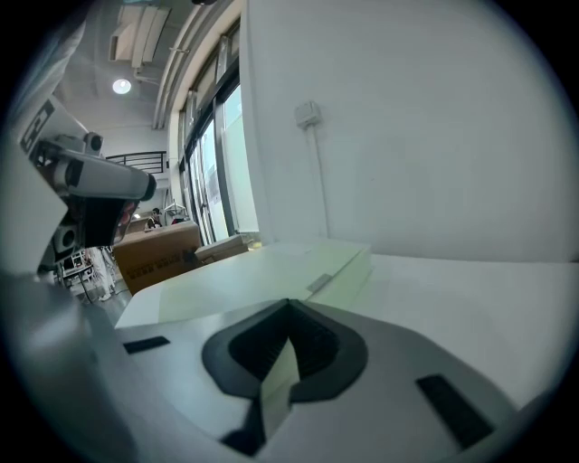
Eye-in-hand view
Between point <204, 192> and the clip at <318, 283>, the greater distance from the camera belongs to point <204, 192>.
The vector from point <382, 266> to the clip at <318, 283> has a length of 8 inches.
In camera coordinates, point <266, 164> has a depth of 23 inches.
